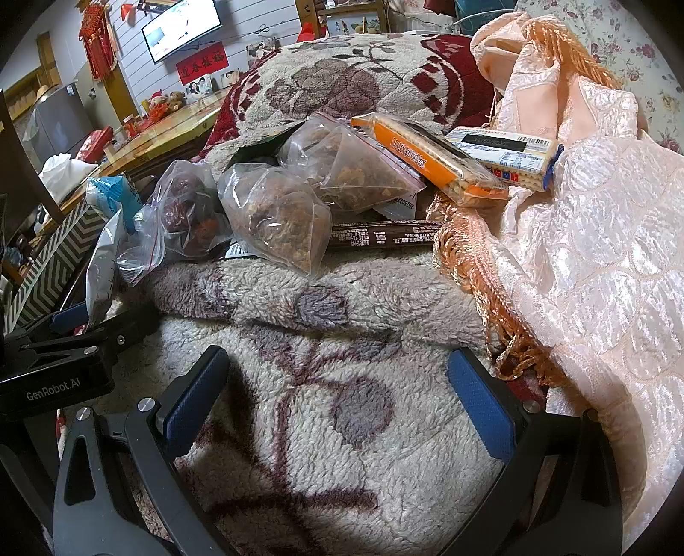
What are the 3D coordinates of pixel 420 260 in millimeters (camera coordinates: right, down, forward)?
(43, -10, 134)

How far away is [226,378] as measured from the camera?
0.101m

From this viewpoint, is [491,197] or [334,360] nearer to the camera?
[334,360]

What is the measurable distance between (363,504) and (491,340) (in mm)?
83

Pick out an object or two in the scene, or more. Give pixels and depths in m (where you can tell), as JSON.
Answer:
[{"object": "dark bar", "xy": [385, 235], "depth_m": 0.133}, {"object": "pale cracker pack", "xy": [505, 154], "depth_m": 0.153}, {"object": "orange cracker pack", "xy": [428, 158], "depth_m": 0.143}, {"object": "peach fringed cloth", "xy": [577, 257]}]

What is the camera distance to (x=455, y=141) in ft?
0.624

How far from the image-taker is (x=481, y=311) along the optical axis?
0.331 feet

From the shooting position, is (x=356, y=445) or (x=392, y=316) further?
(x=392, y=316)

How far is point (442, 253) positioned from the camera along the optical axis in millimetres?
128

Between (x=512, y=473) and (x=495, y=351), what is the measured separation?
0.066 m

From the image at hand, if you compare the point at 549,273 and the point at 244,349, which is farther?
the point at 244,349

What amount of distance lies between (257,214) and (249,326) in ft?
0.174

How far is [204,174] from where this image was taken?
14.4 centimetres

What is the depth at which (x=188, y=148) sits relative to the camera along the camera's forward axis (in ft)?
1.482

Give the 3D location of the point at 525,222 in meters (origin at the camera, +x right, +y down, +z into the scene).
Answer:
(0.122, -0.037, 0.139)

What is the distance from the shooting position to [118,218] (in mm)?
110

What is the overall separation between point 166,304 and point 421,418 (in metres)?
0.139

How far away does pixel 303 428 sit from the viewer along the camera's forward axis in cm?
8.7
